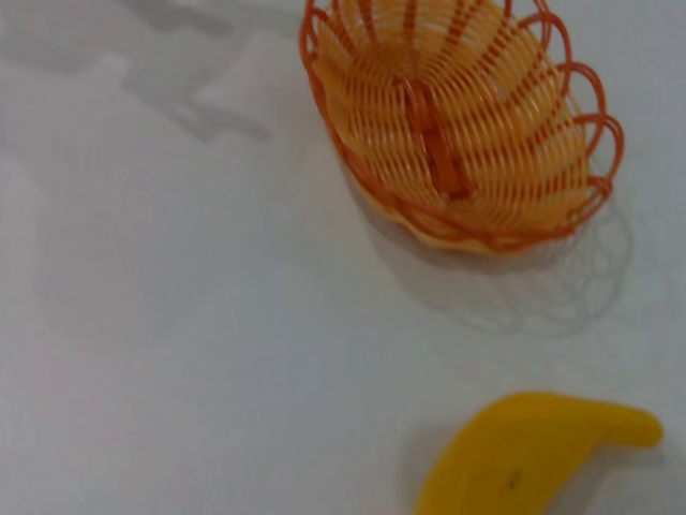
Question: Between point (389, 327) and point (79, 491), which is further from where the shot was taken?
Answer: point (389, 327)

Question: I'd like the distance from the camera to point (406, 157). (Unit: mm)
Answer: around 304 mm

Question: Which sits in front relative to the camera, point (491, 380) or point (230, 203)?
Answer: point (491, 380)

Question: How far does point (5, 432) lie from the point of view of this shot, in mm?
Answer: around 229 mm

Question: Range to point (570, 174), in mm?
Answer: around 281 mm

Question: Using depth, how far is point (406, 157) from point (230, 203), in mm?
Answer: around 84 mm

